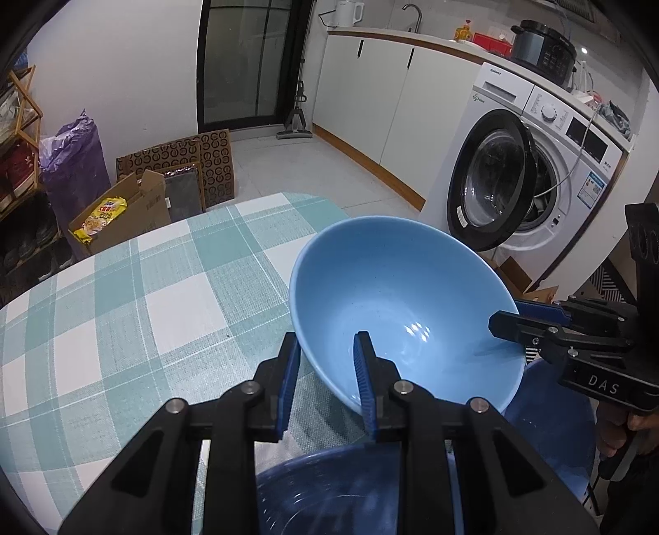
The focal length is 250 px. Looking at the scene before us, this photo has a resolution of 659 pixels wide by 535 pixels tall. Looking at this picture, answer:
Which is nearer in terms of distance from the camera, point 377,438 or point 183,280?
point 377,438

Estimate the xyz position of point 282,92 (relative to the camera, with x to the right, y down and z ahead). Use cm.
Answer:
(-32.1, -128.3, 143.5)

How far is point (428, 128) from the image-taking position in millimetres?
984

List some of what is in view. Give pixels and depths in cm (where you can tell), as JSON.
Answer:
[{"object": "large light blue bowl", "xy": [404, 305], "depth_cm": 22.8}, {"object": "darker blue bowl", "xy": [330, 494]}, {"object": "checked tablecloth", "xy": [136, 296], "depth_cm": 22.0}, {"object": "washing machine", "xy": [523, 177], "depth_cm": 44.2}]

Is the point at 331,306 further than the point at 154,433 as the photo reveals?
Yes

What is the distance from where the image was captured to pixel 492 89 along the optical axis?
571mm

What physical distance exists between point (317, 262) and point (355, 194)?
117.0 cm

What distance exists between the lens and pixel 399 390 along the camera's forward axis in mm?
76

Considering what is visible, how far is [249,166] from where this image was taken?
130.1 cm

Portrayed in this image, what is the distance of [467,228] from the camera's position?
2.369 feet

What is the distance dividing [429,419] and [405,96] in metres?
1.37

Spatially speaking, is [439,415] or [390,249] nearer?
[439,415]

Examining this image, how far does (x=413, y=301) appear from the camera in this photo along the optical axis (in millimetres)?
225

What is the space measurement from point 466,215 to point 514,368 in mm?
774

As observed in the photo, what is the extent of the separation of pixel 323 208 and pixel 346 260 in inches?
7.48

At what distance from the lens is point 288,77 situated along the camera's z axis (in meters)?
1.35

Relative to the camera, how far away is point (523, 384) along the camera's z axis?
0.509ft

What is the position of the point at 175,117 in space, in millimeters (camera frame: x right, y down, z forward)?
(-592, -607, 714)
